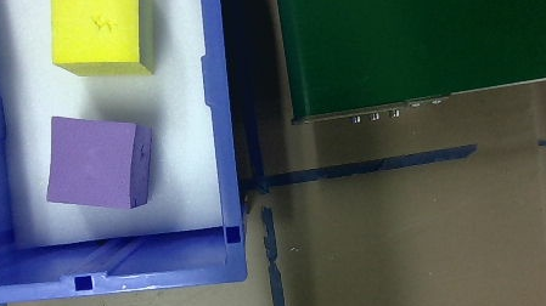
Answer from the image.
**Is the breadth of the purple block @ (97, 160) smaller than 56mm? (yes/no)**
No.

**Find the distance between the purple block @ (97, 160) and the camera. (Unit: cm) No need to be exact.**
39

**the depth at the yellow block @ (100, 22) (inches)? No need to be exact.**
15

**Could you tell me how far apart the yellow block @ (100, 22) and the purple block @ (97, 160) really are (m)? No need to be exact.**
0.09

